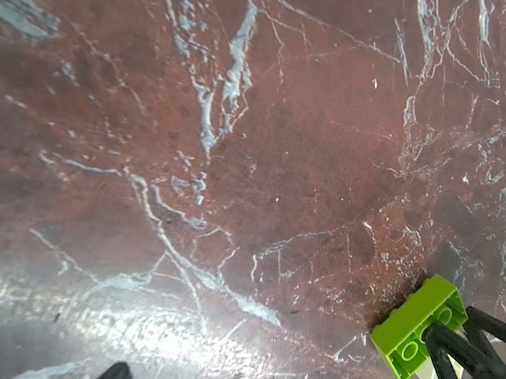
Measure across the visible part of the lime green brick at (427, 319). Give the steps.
Real span ≈ 6.5 cm
Edges: (385, 359), (457, 292)
Apparent span = √((457 - 385)² + (359 - 292)²) = 98 px
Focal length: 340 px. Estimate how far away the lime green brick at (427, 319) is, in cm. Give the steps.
Depth = focal length · real span / apparent span = 340 · 6.5 / 98 = 22.6 cm
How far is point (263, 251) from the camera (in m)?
0.189
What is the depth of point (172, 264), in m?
0.170
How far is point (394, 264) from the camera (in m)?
0.232
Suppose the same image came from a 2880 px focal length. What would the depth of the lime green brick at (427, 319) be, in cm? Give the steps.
Depth = focal length · real span / apparent span = 2880 · 6.5 / 98 = 191.0 cm
